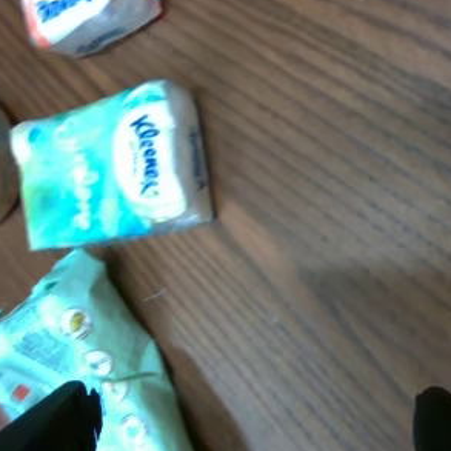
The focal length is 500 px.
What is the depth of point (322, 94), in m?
0.181
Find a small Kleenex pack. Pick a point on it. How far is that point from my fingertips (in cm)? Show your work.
Where the fingertips would meet: pixel (265, 410), depth: about 9.5 cm
Small Kleenex pack: pixel (111, 157), depth: about 18.2 cm
Forward = object depth - fingertip depth = 18.2 - 9.5 = 8.7 cm
Right of the fingertips: about -5.6 cm
Down from the fingertips: about -6.0 cm
Distance = sqrt(forward^2 + right^2 + down^2) = sqrt(8.7^2 + (-5.6)^2 + (-6.0)^2) = 12.0 cm
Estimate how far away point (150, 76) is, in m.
0.209
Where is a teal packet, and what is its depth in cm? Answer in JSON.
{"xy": [71, 337], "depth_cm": 19.2}
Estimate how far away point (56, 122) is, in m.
0.191
